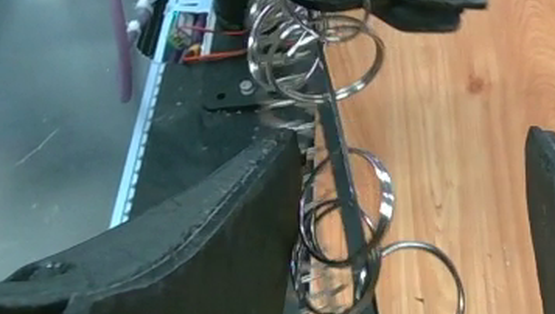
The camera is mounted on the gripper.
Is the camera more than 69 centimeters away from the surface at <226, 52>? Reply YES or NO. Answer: NO
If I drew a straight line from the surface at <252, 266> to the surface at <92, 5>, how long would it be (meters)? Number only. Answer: 0.532
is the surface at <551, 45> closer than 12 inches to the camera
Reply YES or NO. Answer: NO
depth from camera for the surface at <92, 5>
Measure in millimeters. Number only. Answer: 602
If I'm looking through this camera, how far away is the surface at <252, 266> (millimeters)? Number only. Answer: 115
